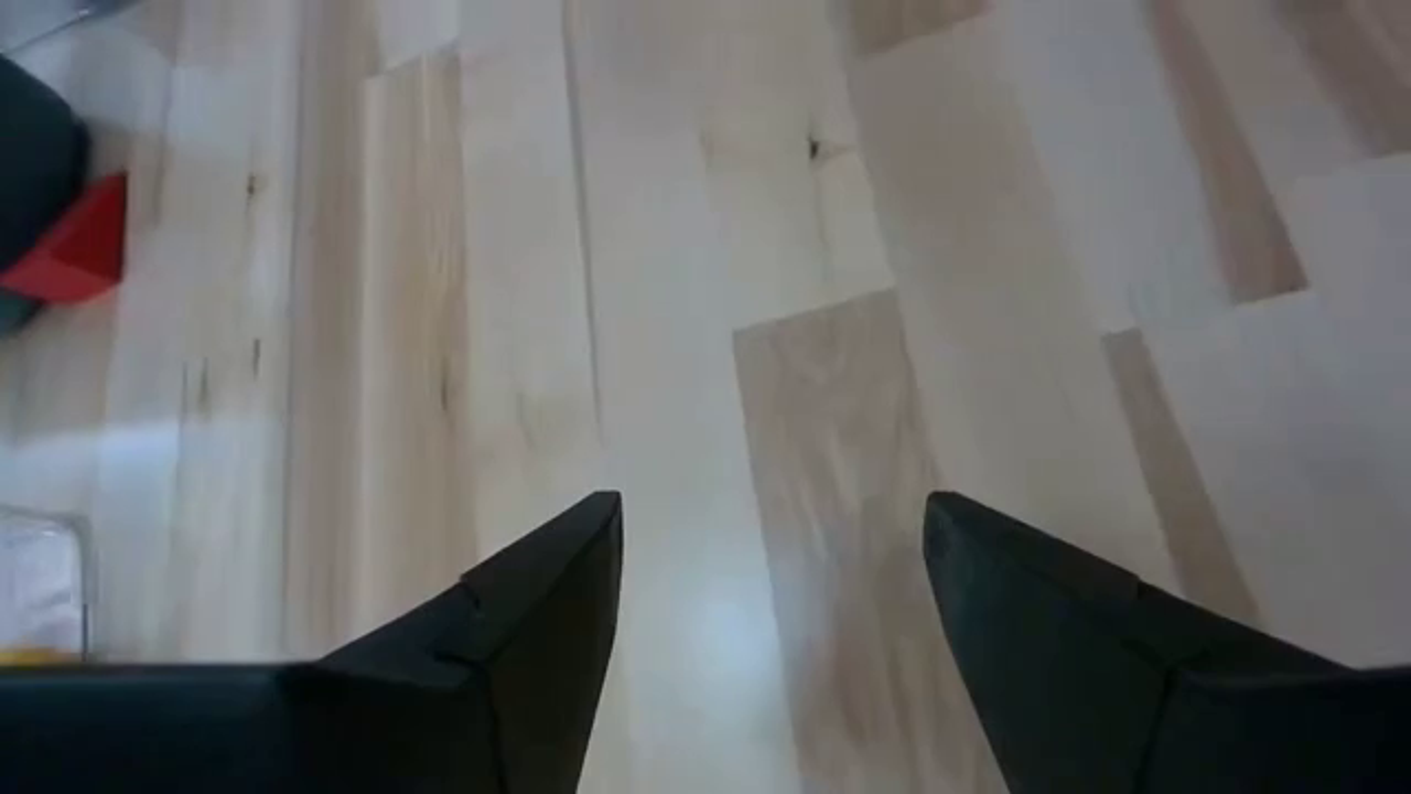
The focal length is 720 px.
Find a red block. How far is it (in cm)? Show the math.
Location: (67, 239)
Opposite edges: (56, 223), (116, 284)
Size in the image = sqrt((116 - 56)^2 + (284 - 223)^2) = 86 px
Real size: about 3.4 cm
Depth = focal length * real size / size in the image = 720 * 3.4 / 86 = 28.5 cm
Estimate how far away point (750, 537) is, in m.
0.18
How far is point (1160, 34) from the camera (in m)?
0.18
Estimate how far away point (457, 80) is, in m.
0.27
